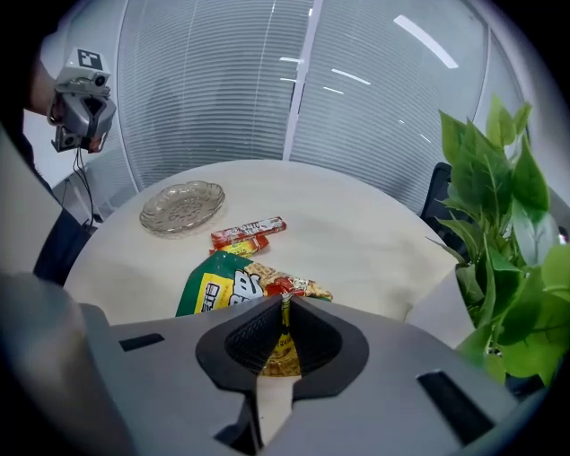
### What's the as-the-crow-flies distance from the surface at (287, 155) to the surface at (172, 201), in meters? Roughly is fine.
0.54

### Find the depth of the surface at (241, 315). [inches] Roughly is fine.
3

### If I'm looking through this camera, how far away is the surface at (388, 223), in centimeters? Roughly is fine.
32

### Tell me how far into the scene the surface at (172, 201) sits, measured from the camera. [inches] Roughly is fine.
9

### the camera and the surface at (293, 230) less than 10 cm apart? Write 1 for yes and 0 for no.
0

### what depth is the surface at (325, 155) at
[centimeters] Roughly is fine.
61

